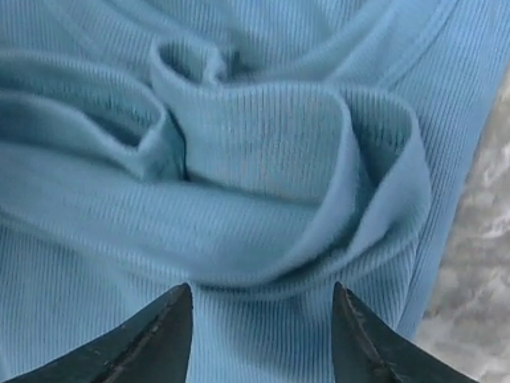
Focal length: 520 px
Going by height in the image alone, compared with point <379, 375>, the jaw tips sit higher.
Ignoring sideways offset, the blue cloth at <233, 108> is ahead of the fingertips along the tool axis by 4.0 centimetres.
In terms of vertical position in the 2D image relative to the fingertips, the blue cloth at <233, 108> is further up.
